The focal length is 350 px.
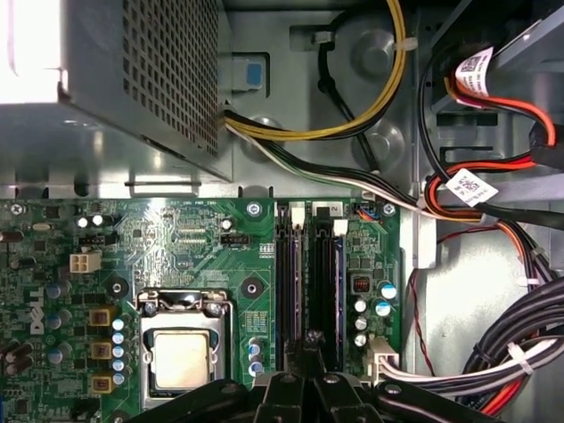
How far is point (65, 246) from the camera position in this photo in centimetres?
19.5

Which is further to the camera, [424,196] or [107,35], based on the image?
[424,196]

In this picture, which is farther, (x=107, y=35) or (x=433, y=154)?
(x=433, y=154)

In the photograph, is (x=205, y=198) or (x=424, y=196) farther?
(x=205, y=198)

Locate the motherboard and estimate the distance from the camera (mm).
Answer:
[192,239], 193 mm

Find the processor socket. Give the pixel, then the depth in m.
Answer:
(178, 358), 0.187 m

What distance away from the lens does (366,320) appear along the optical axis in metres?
0.182

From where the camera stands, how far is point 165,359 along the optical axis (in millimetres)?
187

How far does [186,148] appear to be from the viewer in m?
0.115

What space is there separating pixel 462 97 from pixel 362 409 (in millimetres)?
120

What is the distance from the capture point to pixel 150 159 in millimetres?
111

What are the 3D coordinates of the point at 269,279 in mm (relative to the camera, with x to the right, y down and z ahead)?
(-7, 37, 192)

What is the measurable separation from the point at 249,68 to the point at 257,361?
0.165 meters

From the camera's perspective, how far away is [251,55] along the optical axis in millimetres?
203

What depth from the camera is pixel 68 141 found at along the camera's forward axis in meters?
0.081

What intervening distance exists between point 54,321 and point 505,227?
237 mm

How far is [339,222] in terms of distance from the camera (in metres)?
0.174

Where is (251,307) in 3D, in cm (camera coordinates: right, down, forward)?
(-1.7, 5.3, 19.2)

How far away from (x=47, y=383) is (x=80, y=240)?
8.3 cm
